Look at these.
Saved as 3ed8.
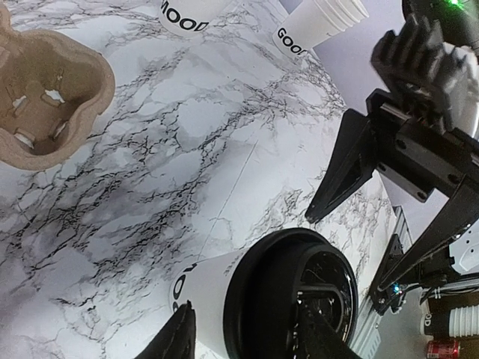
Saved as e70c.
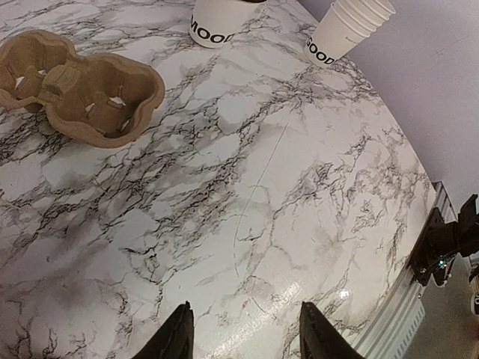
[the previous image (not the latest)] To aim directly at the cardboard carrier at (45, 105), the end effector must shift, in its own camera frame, up.
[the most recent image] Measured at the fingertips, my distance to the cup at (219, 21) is 33.4 centimeters.
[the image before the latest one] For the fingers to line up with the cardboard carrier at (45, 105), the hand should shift 16.3 centimeters left.
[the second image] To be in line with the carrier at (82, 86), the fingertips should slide 16.3 centimeters left.
